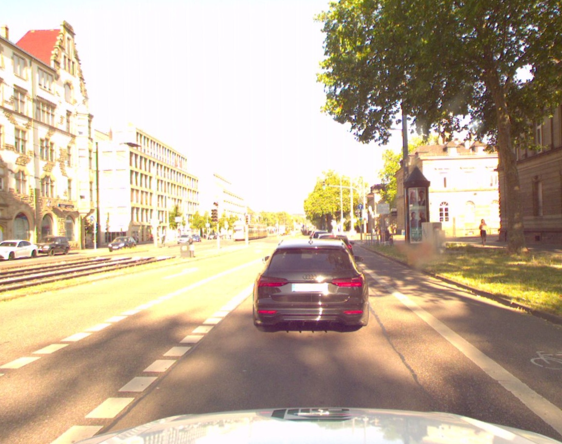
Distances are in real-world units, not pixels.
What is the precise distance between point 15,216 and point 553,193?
42.9 meters

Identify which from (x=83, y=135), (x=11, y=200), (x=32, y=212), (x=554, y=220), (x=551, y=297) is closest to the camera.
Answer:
(x=551, y=297)

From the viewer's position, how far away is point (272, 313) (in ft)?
22.6

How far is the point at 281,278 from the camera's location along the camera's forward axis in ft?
22.8

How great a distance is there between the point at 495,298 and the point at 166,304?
282 inches

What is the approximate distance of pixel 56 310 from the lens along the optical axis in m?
9.80

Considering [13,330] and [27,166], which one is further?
[27,166]

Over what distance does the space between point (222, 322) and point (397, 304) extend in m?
3.82

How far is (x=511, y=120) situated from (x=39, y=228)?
4229 cm

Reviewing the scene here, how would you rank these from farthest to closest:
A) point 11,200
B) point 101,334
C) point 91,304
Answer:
1. point 11,200
2. point 91,304
3. point 101,334

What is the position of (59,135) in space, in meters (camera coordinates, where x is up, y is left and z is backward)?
(8.86, 22.82, -50.92)

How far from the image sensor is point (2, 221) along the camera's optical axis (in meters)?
41.5

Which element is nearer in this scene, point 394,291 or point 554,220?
point 394,291

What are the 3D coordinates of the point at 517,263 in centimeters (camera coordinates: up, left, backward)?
(-140, -816, -1584)

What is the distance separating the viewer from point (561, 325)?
23.8 ft

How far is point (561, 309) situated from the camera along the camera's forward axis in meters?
7.72

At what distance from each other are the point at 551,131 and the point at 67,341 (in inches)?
1110

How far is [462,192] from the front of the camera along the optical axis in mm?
61372

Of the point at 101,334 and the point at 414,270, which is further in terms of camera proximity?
the point at 414,270

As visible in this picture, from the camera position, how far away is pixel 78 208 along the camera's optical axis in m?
54.0

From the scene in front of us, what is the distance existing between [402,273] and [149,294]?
9.22 metres

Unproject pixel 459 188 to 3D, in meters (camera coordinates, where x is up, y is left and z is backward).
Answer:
(4.37, -23.81, -61.58)

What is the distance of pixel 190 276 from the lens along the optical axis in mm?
16633
